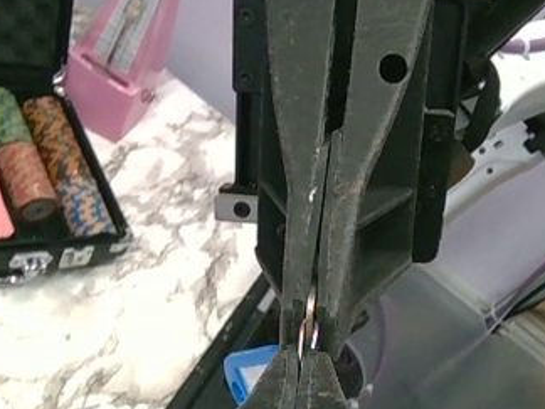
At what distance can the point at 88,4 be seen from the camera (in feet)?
3.117

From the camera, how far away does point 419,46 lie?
19.5 cm

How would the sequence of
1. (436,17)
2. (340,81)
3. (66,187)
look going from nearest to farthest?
(340,81) < (436,17) < (66,187)

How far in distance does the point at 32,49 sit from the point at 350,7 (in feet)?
1.993

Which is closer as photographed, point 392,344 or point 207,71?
point 392,344

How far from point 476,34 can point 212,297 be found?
1.604ft

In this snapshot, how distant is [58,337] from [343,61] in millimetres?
480

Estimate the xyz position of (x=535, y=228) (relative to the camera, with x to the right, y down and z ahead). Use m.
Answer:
(0.351, 0.031, 0.854)

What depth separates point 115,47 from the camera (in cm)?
74.0

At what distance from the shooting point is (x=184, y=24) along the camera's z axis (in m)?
0.924

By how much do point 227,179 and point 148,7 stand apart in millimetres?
224

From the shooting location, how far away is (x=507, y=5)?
0.268 metres

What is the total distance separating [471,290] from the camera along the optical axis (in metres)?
0.931

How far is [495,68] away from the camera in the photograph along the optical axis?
0.376m

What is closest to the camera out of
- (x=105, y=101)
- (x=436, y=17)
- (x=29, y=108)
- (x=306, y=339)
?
(x=306, y=339)

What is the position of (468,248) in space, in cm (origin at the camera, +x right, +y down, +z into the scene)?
(27.6, 6.1, 90.7)

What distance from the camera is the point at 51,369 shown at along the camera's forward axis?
56.9 cm

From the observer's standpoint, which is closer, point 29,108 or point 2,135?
point 2,135

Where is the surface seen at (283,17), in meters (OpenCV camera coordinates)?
(0.003, -0.051, 0.190)

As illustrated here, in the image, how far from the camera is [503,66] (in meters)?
0.391

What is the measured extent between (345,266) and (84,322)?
50.6cm

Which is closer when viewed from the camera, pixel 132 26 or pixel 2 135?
pixel 2 135

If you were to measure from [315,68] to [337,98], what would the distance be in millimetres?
10
